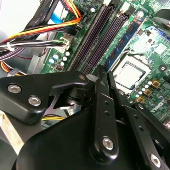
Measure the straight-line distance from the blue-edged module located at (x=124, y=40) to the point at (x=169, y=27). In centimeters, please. 4.6 centimeters
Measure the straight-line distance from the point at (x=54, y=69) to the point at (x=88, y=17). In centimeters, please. 9.2 centimeters
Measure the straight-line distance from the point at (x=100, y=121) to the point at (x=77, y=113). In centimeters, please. 1.7 centimeters
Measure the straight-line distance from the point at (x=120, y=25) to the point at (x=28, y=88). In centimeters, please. 14.6 centimeters
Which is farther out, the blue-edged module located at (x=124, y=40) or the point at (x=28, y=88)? the blue-edged module located at (x=124, y=40)
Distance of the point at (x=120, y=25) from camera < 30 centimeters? yep
